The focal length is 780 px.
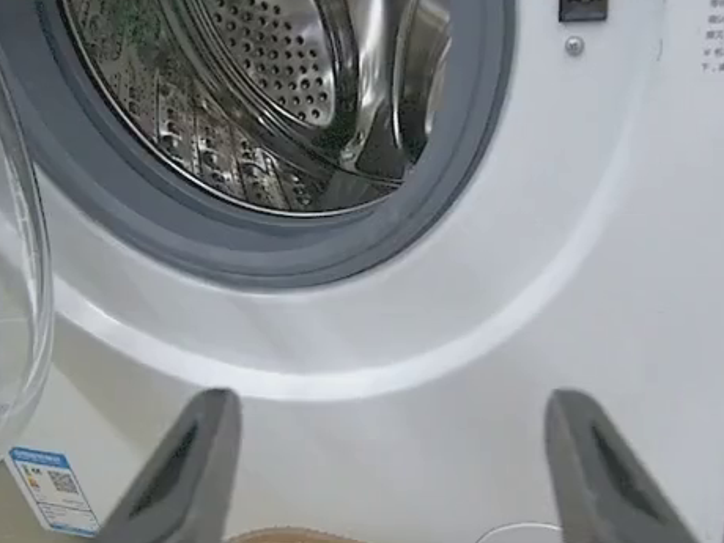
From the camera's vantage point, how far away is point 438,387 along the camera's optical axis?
19.21 inches

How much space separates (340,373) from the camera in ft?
1.729

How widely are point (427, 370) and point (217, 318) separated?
0.156 m

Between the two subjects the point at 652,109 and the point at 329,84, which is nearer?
the point at 652,109

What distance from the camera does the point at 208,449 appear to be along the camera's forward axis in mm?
96

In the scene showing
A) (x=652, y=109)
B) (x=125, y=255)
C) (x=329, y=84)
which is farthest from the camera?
(x=329, y=84)

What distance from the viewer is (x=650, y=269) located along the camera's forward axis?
0.403m

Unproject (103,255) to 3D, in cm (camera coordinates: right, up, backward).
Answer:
(-18.2, 1.1, -55.5)

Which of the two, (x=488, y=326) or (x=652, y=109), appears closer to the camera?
(x=652, y=109)

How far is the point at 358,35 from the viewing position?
807 mm

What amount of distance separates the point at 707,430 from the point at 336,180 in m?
0.527

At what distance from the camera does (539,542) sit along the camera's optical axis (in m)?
0.525

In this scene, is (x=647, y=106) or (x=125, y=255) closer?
(x=647, y=106)

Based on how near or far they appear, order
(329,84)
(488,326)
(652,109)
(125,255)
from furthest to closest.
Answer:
(329,84) > (125,255) > (488,326) > (652,109)

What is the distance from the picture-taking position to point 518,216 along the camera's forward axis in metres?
0.434

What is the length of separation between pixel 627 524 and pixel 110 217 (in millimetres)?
500

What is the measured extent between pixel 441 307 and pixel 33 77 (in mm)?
305

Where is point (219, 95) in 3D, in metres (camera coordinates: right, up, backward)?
(-0.150, 0.186, -0.854)

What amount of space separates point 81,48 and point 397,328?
12.00 inches

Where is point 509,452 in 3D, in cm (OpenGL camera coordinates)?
(9.7, -11.8, -49.4)

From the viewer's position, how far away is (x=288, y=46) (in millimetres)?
836

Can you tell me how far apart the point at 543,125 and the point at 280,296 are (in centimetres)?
20.6

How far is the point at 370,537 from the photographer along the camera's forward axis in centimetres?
57.9
